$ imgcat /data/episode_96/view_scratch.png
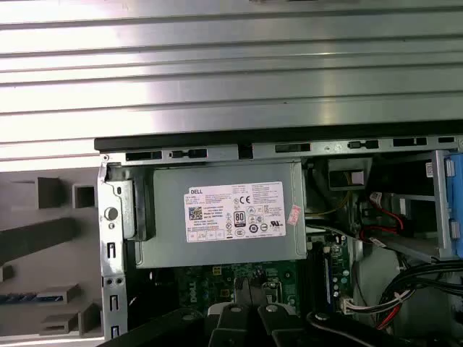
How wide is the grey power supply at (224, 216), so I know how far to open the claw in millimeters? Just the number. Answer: 78
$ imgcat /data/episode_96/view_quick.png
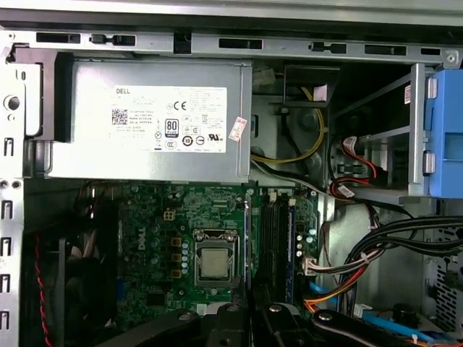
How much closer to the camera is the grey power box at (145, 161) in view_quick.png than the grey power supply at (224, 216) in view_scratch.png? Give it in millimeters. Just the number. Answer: 36
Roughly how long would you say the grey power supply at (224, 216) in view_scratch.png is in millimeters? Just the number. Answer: 110
